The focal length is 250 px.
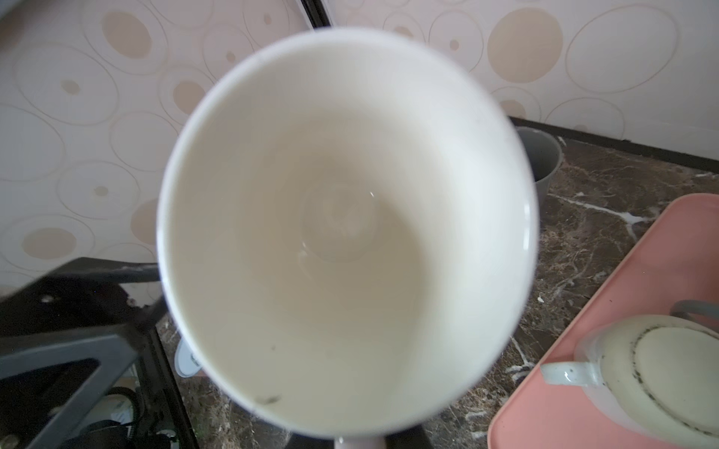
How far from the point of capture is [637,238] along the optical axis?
0.306m

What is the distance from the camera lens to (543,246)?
33.9 cm

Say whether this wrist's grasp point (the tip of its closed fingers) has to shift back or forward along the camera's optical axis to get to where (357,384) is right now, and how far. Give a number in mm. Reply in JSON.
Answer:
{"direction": "back", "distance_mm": 27}

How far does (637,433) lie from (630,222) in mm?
217

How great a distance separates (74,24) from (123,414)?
22.37 inches

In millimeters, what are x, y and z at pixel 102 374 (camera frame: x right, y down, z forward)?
(-117, 65, 114)

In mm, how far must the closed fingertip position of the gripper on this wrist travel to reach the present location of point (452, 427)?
283

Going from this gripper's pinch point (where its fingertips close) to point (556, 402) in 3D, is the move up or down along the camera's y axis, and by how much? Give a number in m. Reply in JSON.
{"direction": "down", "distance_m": 0.130}

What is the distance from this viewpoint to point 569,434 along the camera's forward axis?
0.834 ft

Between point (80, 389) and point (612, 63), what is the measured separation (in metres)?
0.574

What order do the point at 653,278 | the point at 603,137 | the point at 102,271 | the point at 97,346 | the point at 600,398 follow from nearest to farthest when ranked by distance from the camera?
the point at 97,346 → the point at 102,271 → the point at 600,398 → the point at 653,278 → the point at 603,137

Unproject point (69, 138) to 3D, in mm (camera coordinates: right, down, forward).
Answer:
(-470, -128, 407)

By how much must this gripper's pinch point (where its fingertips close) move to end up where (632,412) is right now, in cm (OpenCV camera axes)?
(21.5, 8.9, 10.2)

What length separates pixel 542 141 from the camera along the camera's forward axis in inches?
11.40

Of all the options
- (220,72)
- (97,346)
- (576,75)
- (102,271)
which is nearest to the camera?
(97,346)

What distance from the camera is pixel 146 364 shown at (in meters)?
0.501

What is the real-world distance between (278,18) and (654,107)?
26.13 inches

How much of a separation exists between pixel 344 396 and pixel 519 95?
20.91 inches

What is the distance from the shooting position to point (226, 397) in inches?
16.21

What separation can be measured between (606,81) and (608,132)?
0.079 metres

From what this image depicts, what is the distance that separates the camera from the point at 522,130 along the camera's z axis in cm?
30.0

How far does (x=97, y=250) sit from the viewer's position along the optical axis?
1.598ft

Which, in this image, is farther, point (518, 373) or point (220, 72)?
point (220, 72)

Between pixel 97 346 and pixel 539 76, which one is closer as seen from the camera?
pixel 97 346

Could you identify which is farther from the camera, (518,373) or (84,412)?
(518,373)

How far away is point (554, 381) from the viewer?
245 mm

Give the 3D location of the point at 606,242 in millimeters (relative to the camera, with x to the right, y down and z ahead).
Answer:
(311, 23, 316)
